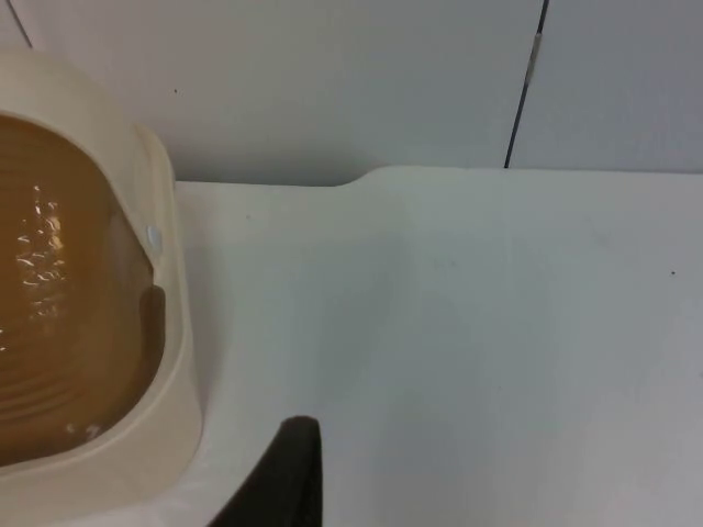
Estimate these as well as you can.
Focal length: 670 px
What's nearer the camera in this picture, the spot at (421, 480) or the spot at (42, 198)?
spot at (42, 198)

Seen from the camera, which is farther off, the spot at (402, 116) or the spot at (25, 309)?
spot at (402, 116)

More than 200 millimetres between the camera and the spot at (493, 380)?
yes

Can you tell how far the spot at (333, 313) is from the camera (mm)?
539

Along the viewing direction, how far away is the spot at (214, 62) (mm)?
532

How far from the spot at (493, 380) is the spot at (214, 62) (mm)?
329

